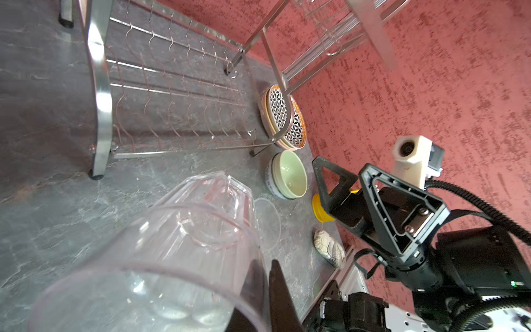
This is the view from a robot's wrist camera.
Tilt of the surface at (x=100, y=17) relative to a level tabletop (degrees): 89
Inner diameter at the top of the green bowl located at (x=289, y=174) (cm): 10.6
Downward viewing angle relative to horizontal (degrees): 39
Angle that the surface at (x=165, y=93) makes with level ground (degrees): 2
